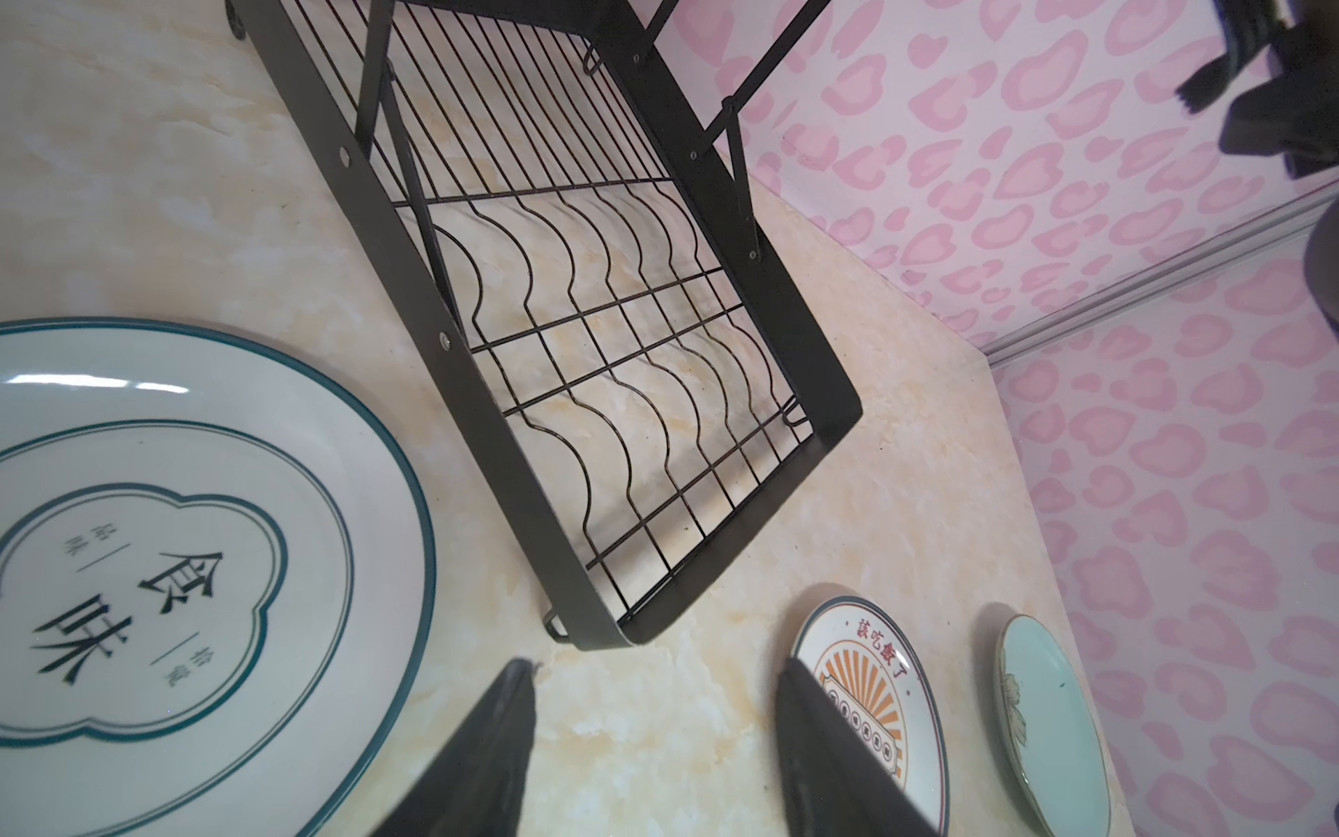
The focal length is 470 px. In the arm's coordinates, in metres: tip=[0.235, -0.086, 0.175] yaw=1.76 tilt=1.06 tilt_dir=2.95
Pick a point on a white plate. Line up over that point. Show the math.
White plate: at (853, 646)
Going straight down, the gripper lands at: (445, 685)
Error right in the image: about 0.306 m
Error up in the image: about 0.023 m
Image right, in the arm's axes = (cos(yaw), sin(yaw)) = (cos(1.76), sin(1.76)) = (-0.188, 0.982)
Image up, in the arm's axes = (-sin(yaw), cos(yaw)) = (-0.982, -0.188)
Move = error right * image right + error up * image up = 0.306 * (-0.188, 0.982) + 0.023 * (-0.982, -0.188) = (-0.080, 0.296) m
New position = tip + move = (0.235, -0.086) + (-0.080, 0.296) = (0.155, 0.210) m
Distance to move = sqrt((-0.080)^2 + 0.296^2) = 0.307 m
Lined up to begin with (within 0.02 m)? 0.307 >= 0.02, so no
